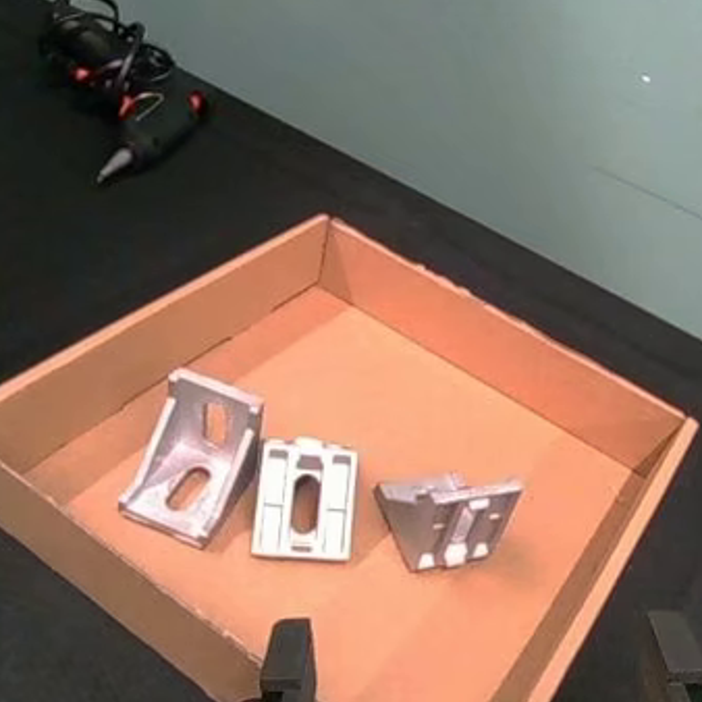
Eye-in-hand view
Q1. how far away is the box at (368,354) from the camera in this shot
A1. It's about 15.4 inches away.

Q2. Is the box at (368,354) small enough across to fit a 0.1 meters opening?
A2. Nope.

